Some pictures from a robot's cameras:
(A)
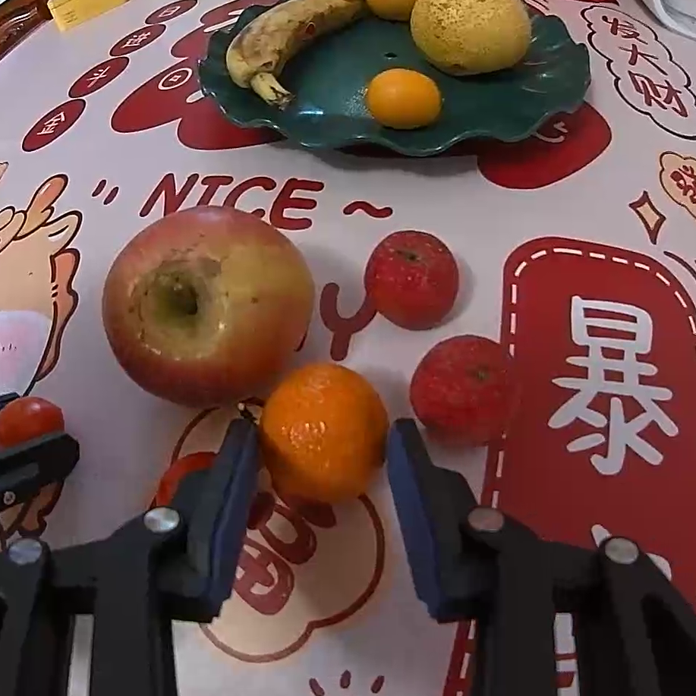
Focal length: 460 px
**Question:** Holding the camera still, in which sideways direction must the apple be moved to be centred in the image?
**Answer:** Right.

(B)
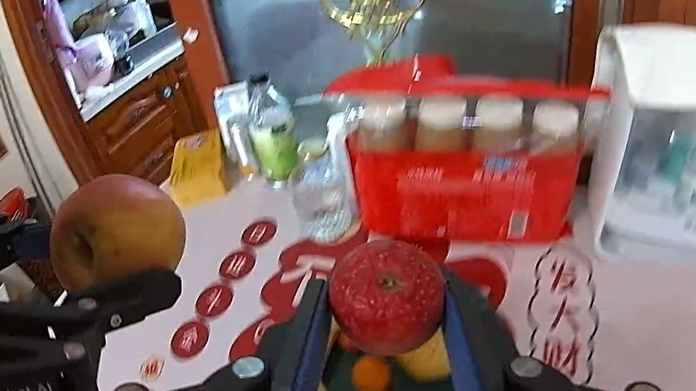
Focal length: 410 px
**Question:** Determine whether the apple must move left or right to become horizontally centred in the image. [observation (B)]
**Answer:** Right.

